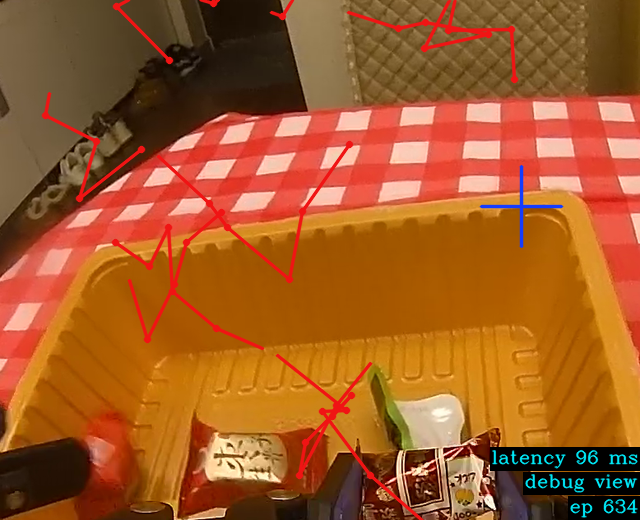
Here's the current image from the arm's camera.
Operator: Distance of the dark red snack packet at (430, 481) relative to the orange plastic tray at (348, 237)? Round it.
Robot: 18 cm
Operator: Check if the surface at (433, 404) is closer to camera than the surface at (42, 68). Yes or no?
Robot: yes
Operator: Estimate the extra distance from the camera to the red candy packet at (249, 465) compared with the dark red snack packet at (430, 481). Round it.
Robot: 11 cm
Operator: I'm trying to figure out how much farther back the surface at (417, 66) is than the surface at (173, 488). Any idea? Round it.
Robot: 78 cm
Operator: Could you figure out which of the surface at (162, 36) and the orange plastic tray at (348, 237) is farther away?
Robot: the surface at (162, 36)
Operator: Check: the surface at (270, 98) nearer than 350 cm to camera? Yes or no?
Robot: yes
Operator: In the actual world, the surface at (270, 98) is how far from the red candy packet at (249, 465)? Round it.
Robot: 242 cm
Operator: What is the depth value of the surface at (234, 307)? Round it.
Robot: 33 cm
